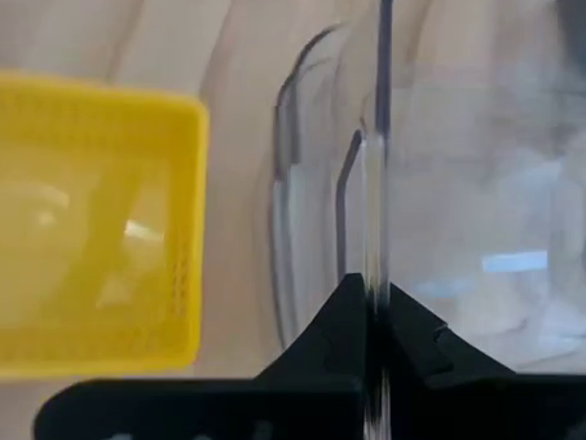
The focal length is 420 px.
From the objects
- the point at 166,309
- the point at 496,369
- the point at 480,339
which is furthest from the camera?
the point at 480,339

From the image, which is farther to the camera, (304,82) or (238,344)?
(304,82)

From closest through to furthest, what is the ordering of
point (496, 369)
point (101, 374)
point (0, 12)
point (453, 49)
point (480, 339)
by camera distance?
point (496, 369) → point (101, 374) → point (0, 12) → point (480, 339) → point (453, 49)

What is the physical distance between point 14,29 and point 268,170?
6.20 inches

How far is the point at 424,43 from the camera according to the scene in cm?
31.2

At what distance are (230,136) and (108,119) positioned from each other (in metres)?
0.079

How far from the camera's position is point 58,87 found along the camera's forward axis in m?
0.175

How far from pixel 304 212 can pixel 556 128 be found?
9.38 inches

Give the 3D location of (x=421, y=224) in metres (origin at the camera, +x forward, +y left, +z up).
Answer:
(0.287, -0.090, -0.003)

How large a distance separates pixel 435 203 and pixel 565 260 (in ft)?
0.417

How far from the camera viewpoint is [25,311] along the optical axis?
0.215 m

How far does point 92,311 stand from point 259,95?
15.8 cm

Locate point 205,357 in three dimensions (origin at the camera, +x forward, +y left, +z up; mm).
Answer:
(238, 49, -77)

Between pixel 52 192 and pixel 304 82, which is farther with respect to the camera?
pixel 304 82

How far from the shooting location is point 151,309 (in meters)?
0.228

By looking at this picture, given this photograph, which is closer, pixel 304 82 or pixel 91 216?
pixel 91 216

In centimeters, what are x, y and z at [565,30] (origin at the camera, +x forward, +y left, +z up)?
(35.3, -24.5, 17.0)

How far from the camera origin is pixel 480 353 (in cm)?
6.3

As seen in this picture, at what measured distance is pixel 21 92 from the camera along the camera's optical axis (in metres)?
0.175

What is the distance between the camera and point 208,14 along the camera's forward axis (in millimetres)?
270

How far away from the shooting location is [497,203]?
0.307 m

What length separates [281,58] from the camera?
0.914ft

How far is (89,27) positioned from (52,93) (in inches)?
3.83
